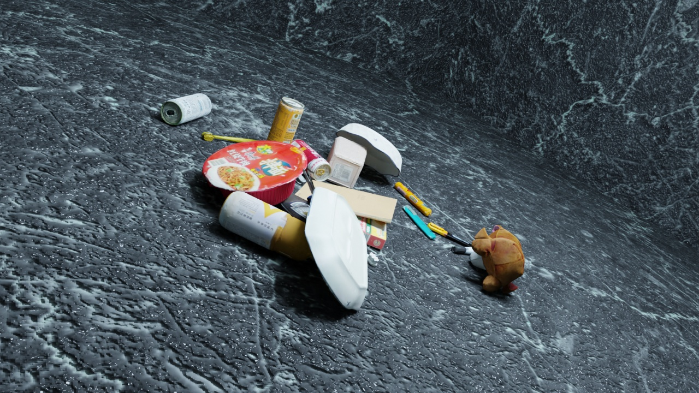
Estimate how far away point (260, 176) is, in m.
0.908
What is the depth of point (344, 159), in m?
1.207
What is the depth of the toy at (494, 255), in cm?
108.4
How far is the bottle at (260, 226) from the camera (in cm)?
83.2
